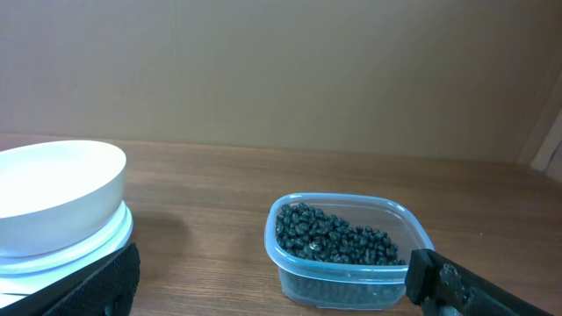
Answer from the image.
Prompt: my fingertips and the white bowl seen at (61, 175): how far apart, in centimeters? Roughly is fine.
Response: 39

